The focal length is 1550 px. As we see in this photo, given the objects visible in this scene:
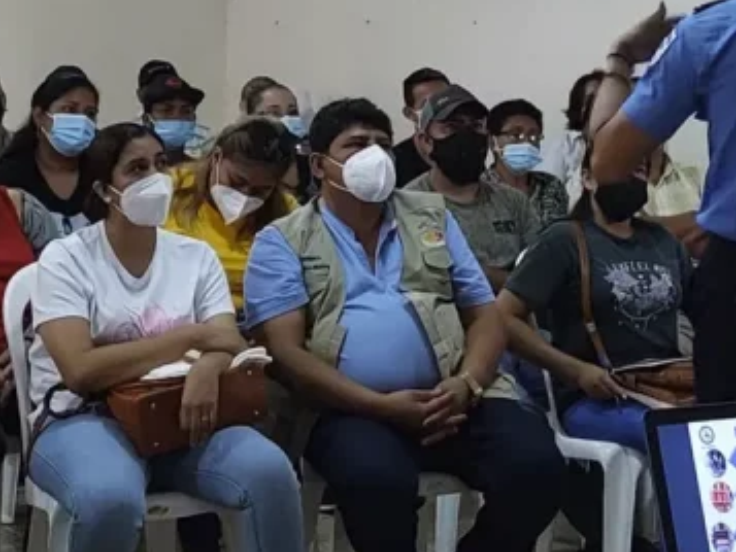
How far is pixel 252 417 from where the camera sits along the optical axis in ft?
9.99

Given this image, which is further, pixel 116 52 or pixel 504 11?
pixel 116 52

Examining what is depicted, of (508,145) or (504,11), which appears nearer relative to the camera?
(508,145)

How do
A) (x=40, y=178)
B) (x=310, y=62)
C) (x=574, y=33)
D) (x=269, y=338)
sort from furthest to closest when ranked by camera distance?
(x=310, y=62) > (x=574, y=33) > (x=40, y=178) > (x=269, y=338)

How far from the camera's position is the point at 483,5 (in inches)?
232

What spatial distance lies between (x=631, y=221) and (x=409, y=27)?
2.88 meters

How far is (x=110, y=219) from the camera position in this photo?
3163mm

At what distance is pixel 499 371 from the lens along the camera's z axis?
334 cm

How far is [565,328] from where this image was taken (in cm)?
357

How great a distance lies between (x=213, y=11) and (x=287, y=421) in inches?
172

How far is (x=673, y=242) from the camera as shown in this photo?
11.9ft

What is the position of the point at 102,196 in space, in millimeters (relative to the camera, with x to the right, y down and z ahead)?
(-546, -163, 3166)

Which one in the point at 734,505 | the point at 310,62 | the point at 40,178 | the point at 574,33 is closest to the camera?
the point at 734,505

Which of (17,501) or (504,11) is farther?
(504,11)

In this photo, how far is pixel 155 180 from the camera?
122 inches

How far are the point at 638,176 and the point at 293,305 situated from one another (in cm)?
101

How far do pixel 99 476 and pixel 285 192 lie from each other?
1.17m

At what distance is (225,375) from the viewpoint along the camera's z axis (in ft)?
9.84

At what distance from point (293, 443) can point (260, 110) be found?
244cm

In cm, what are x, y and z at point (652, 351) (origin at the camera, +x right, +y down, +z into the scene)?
(65, 17, 353)

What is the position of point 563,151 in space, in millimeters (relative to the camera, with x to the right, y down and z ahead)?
(683, -435, 5391)

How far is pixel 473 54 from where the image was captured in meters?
5.97

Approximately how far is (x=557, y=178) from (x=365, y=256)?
1.88 m
